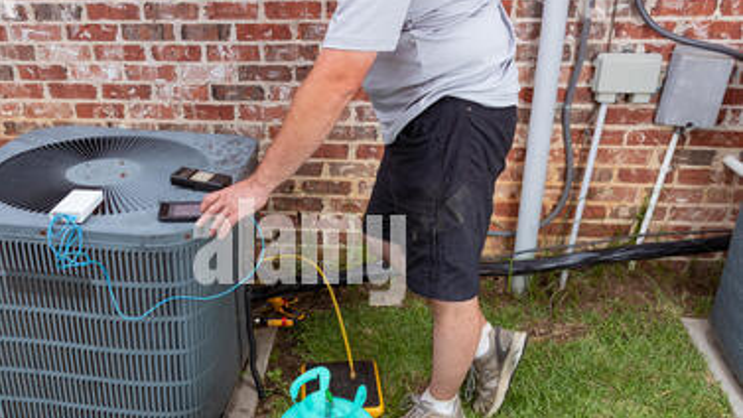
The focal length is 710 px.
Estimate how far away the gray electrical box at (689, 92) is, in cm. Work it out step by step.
Edges: (704, 50), (683, 127)
Physical size ≈ 28.3 cm
Size in pixels = √((704 - 683)² + (127 - 50)²) = 80 px
Distance = focal length · physical size / size in pixels = 710 · 28.3 / 80 = 251.2 cm
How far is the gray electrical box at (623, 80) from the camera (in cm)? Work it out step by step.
Edges: (593, 77), (662, 77)
Physical size ≈ 24.5 cm
Size in pixels = 662 - 593 = 69 px
Distance = focal length · physical size / size in pixels = 710 · 24.5 / 69 = 252.1 cm
